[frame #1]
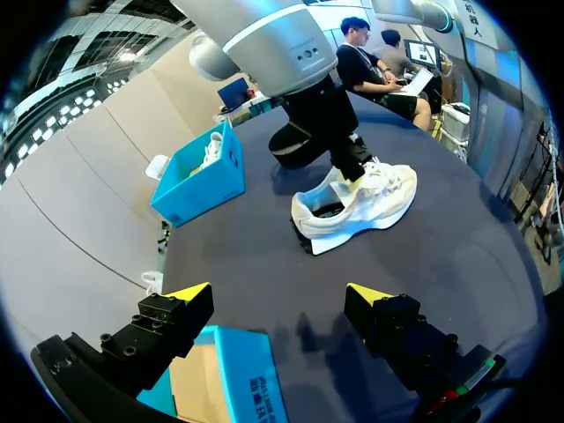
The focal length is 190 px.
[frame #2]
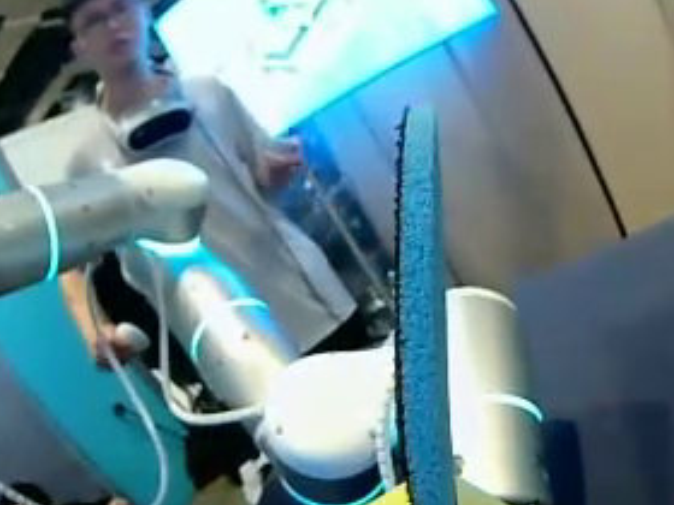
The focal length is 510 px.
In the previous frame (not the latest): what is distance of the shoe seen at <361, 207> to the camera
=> about 0.288 meters
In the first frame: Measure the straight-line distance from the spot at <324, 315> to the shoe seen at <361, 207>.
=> about 0.194 meters
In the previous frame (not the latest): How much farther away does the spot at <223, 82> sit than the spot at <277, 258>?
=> about 1.482 meters
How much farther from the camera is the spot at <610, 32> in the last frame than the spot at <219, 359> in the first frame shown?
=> 1.353 meters
